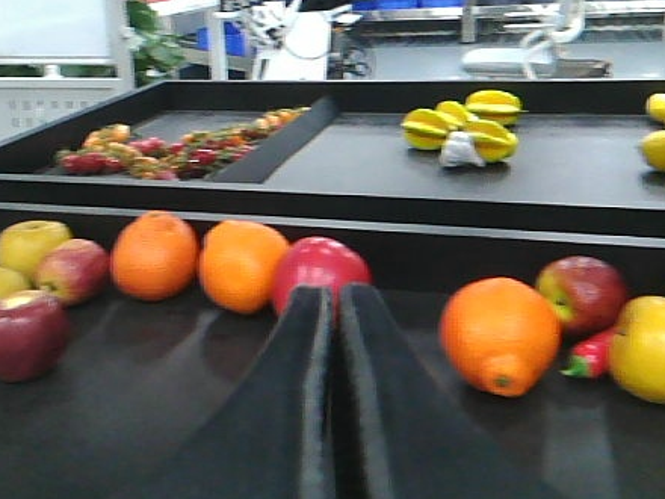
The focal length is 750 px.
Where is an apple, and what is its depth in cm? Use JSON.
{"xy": [24, 327], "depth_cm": 66.1}
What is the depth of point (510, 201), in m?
0.866
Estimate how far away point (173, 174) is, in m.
1.208
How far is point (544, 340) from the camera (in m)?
0.599
